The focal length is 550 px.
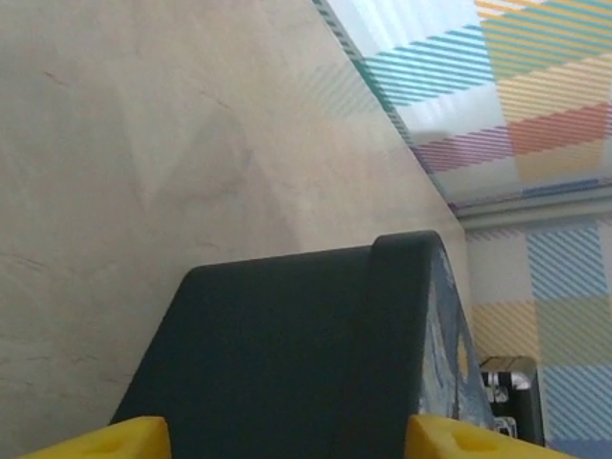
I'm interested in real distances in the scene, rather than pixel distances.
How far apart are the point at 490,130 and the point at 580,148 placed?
0.130 m

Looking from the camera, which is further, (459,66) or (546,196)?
(546,196)

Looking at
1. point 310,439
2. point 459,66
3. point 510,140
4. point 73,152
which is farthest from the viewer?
point 510,140

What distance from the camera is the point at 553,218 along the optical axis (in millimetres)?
757

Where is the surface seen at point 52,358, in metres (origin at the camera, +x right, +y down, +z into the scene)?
(-0.056, 0.028, 0.118)

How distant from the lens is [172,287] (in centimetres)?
16.1

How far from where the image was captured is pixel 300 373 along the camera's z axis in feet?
0.396

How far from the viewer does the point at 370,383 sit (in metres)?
0.109

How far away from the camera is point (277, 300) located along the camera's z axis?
0.142 m

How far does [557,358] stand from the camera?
0.721 metres

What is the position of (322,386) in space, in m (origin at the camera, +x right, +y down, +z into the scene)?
(0.003, 0.033, 0.116)

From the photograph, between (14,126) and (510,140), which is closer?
(14,126)

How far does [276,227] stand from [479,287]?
0.614 meters

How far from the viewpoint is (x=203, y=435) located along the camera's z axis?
0.117 meters

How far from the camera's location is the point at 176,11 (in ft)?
0.601

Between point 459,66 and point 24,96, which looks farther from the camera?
point 459,66

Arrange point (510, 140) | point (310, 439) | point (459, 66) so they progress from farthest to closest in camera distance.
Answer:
point (510, 140), point (459, 66), point (310, 439)

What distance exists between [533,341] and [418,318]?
27.25 inches

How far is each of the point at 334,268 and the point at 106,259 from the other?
0.058m

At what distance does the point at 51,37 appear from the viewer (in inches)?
5.15

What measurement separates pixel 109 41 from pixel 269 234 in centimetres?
9.9

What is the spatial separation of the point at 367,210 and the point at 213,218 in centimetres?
18.5

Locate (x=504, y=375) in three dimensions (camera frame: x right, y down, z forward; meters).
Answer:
(0.184, 0.136, 0.519)
